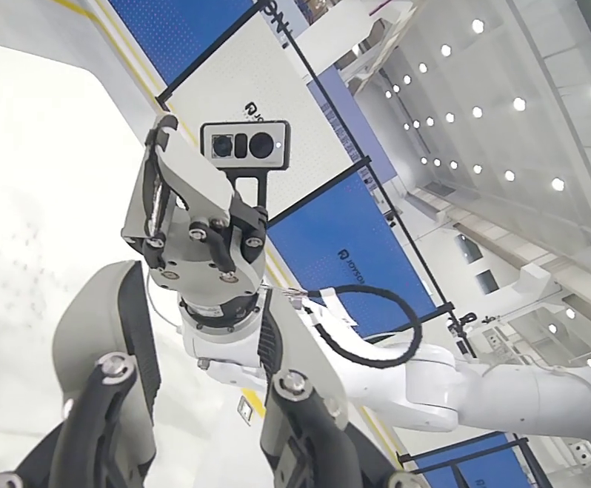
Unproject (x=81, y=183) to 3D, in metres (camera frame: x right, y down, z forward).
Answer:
(-0.282, -0.086, 0.439)

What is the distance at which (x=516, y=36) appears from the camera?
583.1cm

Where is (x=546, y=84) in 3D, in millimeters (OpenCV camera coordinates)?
(3383, -2157, 5739)

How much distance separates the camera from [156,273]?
0.209 metres

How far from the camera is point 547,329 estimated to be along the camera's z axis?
20.814ft

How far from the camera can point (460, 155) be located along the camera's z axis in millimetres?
7762

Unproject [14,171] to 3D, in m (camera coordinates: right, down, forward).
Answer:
(-0.300, -0.085, 0.339)

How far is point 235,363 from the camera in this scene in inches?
12.73

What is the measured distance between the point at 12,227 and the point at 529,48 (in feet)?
22.706

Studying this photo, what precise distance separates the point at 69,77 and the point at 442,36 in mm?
7698

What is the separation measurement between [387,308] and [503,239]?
4.640 m

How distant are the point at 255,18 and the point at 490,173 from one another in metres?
5.917

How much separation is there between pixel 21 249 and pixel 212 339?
0.693ft

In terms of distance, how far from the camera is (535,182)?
663.3cm

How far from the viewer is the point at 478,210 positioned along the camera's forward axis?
7550 millimetres

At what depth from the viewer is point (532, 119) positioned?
6169mm

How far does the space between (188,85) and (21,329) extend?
3.095m

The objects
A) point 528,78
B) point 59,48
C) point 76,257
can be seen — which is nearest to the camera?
point 76,257

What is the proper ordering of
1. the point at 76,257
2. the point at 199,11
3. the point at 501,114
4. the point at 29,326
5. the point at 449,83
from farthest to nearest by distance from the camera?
the point at 449,83 → the point at 501,114 → the point at 199,11 → the point at 76,257 → the point at 29,326

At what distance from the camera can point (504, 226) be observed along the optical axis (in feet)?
23.469

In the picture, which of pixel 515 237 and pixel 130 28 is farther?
pixel 515 237

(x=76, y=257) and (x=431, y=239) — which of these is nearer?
(x=76, y=257)

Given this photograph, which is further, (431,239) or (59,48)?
(431,239)
